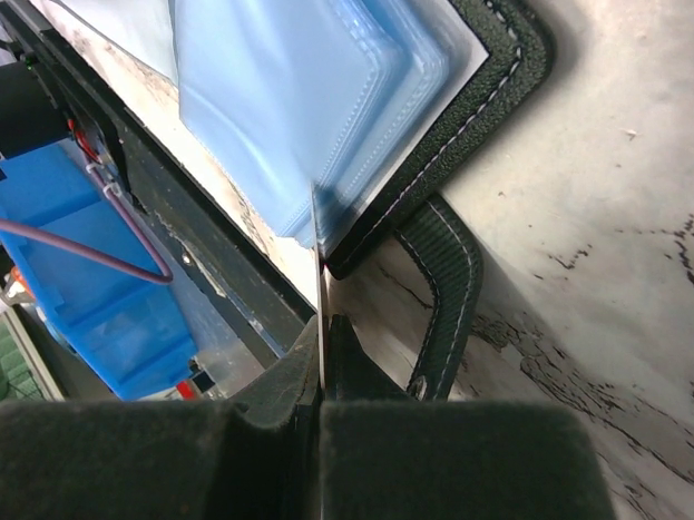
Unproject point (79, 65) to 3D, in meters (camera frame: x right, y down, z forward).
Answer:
(-0.182, -0.133, 0.298)

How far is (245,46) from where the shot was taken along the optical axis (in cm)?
9.6

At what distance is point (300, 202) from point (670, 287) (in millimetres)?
85

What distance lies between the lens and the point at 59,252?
463 millimetres

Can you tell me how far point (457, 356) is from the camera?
0.10 metres

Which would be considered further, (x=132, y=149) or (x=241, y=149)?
(x=132, y=149)

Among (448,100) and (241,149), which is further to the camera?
(241,149)

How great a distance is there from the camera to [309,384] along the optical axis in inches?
3.34

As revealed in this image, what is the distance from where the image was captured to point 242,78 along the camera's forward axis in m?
0.10

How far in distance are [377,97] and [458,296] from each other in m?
0.05

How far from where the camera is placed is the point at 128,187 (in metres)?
0.35

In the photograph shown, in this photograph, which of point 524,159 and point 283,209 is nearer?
point 524,159

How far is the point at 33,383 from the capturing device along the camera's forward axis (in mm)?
1856

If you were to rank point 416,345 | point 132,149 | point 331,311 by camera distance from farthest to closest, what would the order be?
point 132,149 → point 331,311 → point 416,345

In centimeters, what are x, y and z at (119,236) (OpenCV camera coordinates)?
(-25.5, -2.6, 48.9)

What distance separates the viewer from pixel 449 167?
8.2cm

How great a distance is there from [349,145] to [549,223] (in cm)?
4.1

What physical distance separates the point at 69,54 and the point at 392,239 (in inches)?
12.07

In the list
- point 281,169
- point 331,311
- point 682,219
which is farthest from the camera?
point 331,311

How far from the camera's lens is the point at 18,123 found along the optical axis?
0.33 m

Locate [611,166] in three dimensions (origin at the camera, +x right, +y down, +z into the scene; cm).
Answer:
(3.9, -1.4, 6.4)

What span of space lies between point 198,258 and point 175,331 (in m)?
0.30

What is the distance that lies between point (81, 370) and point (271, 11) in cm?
248.2
